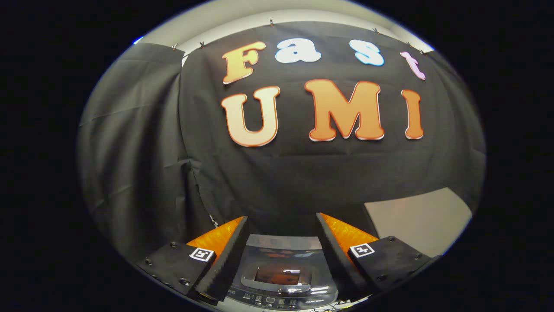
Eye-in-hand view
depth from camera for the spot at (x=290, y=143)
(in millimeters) 648 mm, roughly.
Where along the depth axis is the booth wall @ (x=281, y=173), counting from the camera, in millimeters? I'd say 693 mm.
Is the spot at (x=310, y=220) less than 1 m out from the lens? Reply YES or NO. YES
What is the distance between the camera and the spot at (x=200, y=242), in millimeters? 78 mm.
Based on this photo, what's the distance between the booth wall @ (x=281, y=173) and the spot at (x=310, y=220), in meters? 0.365 m or so.
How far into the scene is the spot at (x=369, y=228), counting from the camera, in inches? The camera is 10.3 in from the spot at (x=369, y=228).
